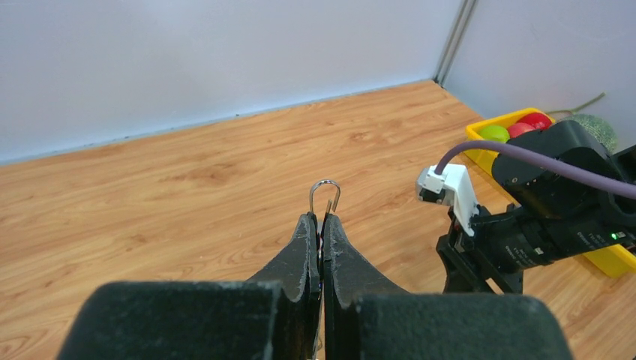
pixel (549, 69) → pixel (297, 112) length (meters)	0.587
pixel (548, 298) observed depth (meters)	0.485
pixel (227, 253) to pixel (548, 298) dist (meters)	0.488
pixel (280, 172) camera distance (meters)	0.607
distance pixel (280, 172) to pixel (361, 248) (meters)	0.211
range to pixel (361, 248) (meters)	0.511
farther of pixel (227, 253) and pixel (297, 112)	pixel (297, 112)
